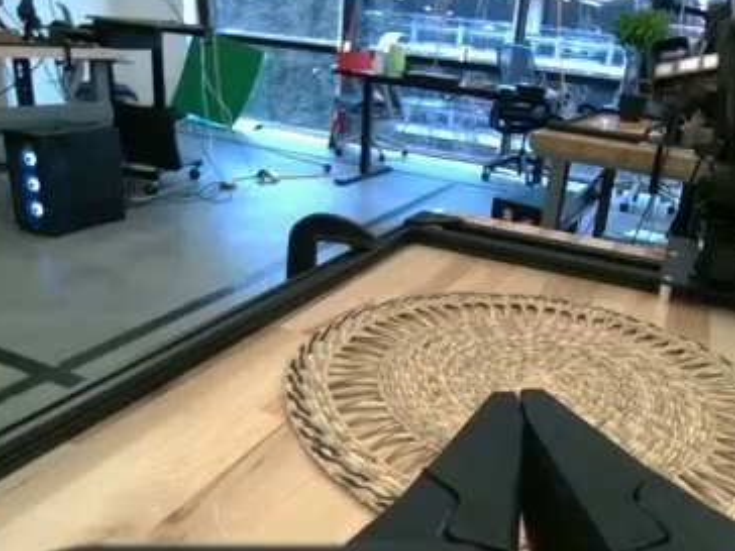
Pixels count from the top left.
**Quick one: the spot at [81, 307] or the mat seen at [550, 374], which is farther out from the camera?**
the spot at [81, 307]

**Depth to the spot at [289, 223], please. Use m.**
3.745 metres or so.

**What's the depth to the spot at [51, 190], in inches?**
Roughly 129.5 inches.

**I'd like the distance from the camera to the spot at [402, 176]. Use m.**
Maybe 4.649 metres.

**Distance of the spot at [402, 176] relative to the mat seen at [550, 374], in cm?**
422.7 centimetres or so.

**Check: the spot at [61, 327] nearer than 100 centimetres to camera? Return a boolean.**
false

